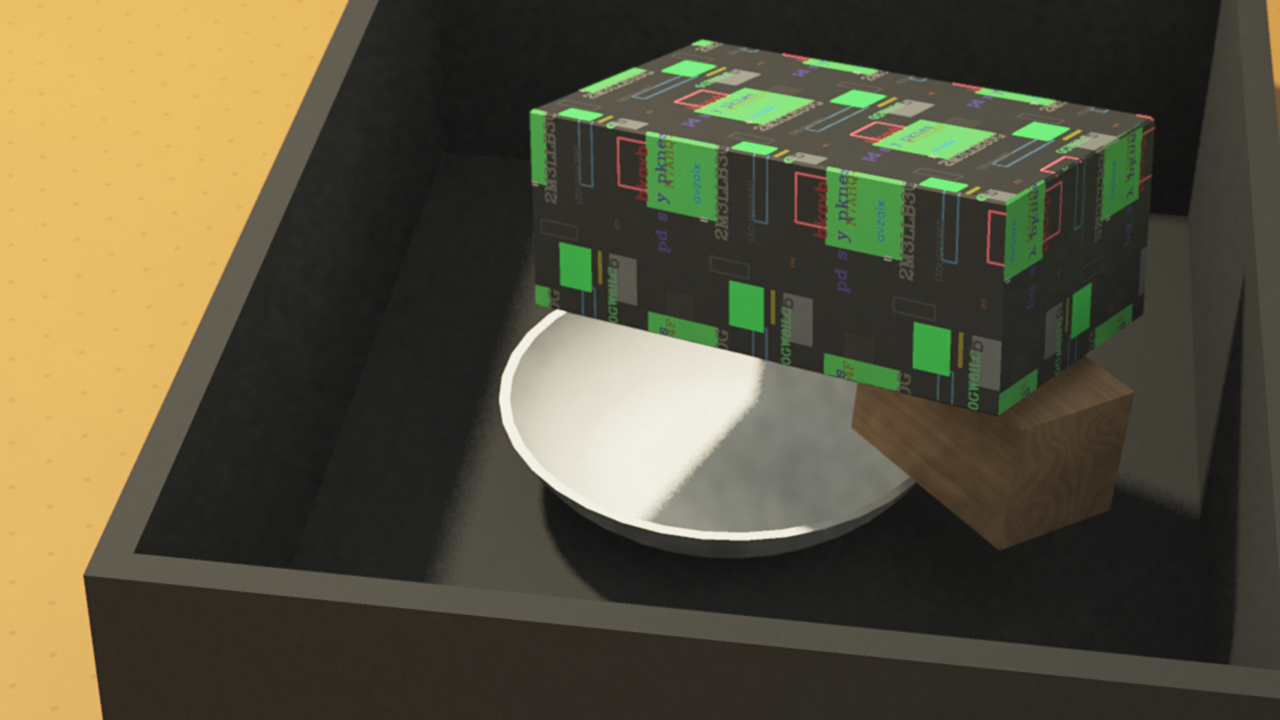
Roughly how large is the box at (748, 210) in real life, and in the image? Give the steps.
Physical size ~ 18.5 cm
Edge pixels: (532, 173), (1145, 278)
Size in pixels = sqrt((1145 - 532)**2 + (278 - 173)**2) = 622 px
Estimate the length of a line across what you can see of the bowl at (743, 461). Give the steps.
Physical size ~ 13.0 cm
Edge pixels: (500, 403), (898, 499)
Size in pixels = sqrt((898 - 500)**2 + (499 - 403)**2) = 409 px
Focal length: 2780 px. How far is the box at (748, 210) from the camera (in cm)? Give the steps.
Distance = focal length * physical size / size in pixels = 2780 * 18.5 / 622 = 82.7 cm
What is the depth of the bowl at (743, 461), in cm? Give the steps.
Distance = focal length * physical size / size in pixels = 2780 * 13.0 / 409 = 88.4 cm
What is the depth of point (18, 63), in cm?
111.6
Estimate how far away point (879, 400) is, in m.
0.85
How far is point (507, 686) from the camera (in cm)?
68.2
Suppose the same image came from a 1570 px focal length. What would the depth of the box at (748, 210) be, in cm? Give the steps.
Distance = focal length * physical size / size in pixels = 1570 * 18.5 / 622 = 46.7 cm
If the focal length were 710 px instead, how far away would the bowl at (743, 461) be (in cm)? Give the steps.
Distance = focal length * physical size / size in pixels = 710 * 13.0 / 409 = 22.6 cm
